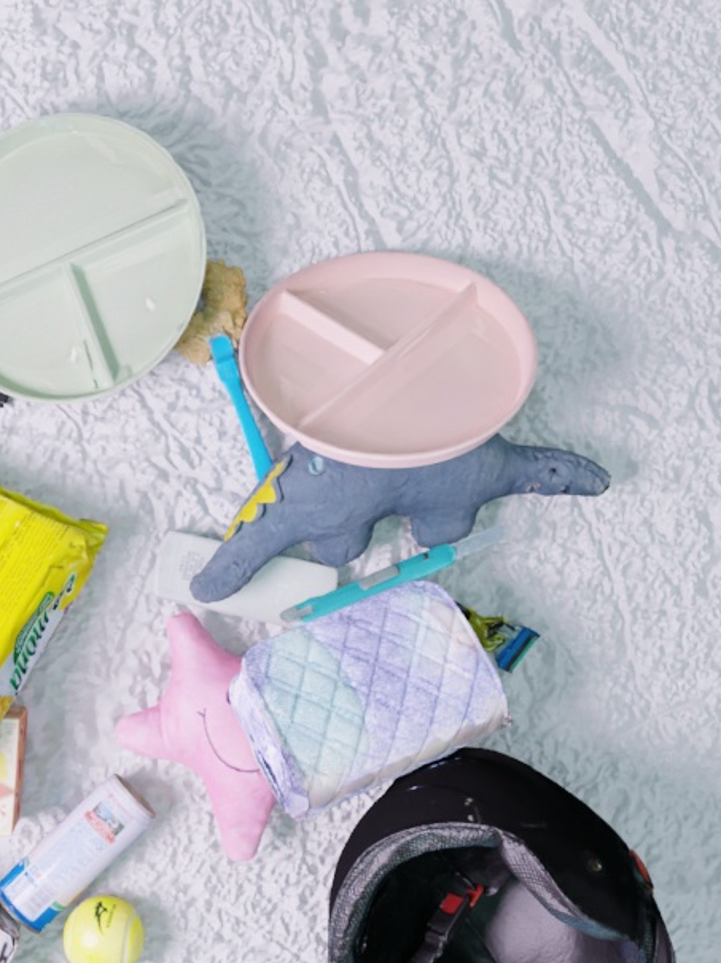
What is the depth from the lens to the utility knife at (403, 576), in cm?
116.8
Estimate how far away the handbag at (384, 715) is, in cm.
112.6
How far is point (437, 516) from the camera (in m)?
1.12
